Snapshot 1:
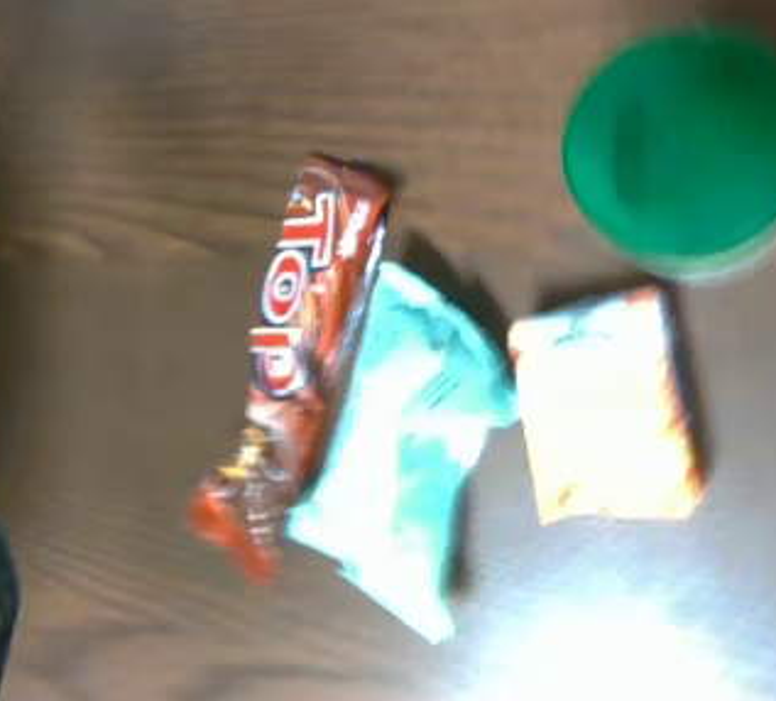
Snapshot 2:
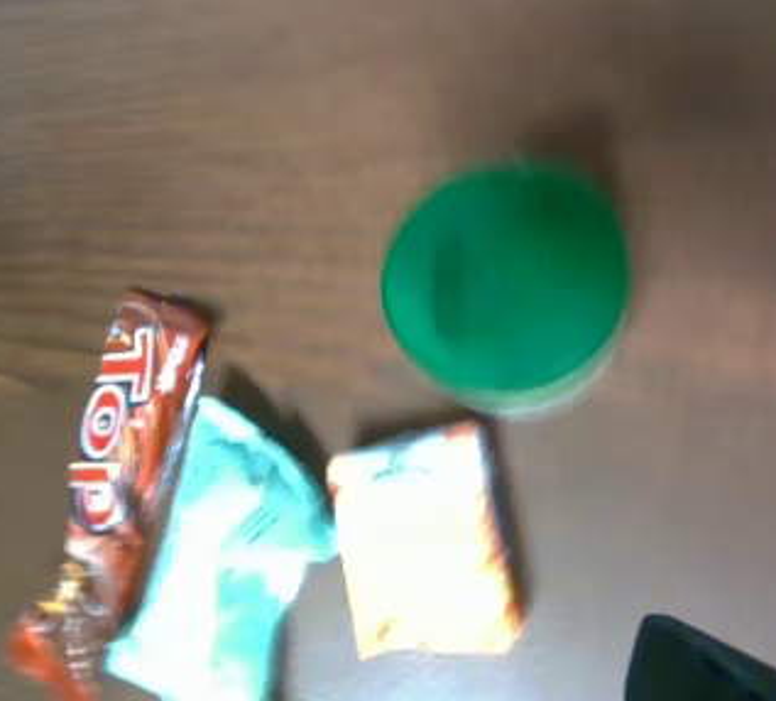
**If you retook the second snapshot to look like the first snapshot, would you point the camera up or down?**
Down

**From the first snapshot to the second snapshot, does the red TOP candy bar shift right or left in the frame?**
Left

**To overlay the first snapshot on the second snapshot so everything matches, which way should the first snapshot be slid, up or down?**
Down

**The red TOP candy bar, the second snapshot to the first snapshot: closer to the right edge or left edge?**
Right edge

